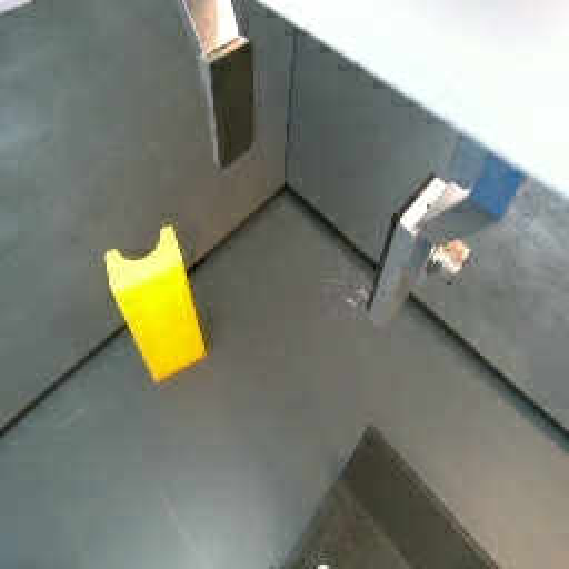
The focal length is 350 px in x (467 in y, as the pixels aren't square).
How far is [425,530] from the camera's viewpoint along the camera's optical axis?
0.750ft

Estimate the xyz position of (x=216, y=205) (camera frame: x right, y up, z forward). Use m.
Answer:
(-0.064, 0.064, 0.365)

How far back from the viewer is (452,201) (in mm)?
96

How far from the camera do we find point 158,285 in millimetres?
240

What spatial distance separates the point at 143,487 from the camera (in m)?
0.265

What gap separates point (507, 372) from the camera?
11.54 inches

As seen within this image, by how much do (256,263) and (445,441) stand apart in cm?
21.2

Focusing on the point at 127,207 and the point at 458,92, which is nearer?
the point at 458,92

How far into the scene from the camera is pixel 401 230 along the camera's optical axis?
0.349 ft

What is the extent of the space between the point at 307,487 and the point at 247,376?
8.6 centimetres

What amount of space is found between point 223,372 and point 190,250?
0.339ft

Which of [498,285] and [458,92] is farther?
[498,285]

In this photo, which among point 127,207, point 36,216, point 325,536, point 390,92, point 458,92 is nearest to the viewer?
point 458,92

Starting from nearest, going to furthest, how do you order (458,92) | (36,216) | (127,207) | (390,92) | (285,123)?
1. (458,92)
2. (36,216)
3. (127,207)
4. (390,92)
5. (285,123)

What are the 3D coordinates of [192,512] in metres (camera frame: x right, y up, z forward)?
(-0.064, -0.126, 0.257)

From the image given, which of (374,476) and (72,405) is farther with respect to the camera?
(72,405)

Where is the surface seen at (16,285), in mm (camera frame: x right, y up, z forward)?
(-211, 1, 278)

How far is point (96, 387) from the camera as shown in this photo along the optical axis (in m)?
0.302

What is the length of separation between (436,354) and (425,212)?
0.795ft

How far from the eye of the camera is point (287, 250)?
14.73 inches

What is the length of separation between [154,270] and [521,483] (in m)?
0.298

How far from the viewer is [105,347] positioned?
1.050 feet

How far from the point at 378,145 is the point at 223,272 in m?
0.187
